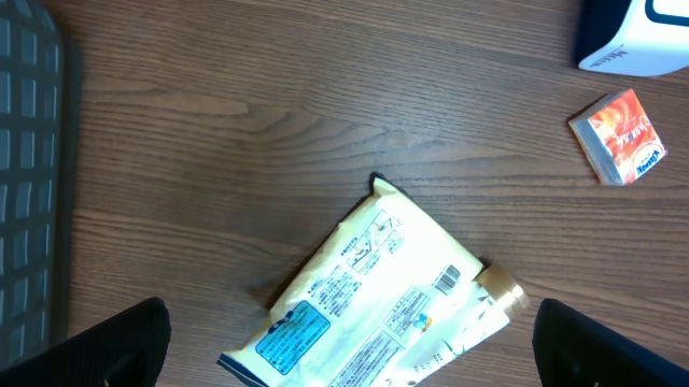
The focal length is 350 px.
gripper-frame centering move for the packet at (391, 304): 0.04 m right / 0.15 m down
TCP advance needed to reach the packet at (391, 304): 0.16 m
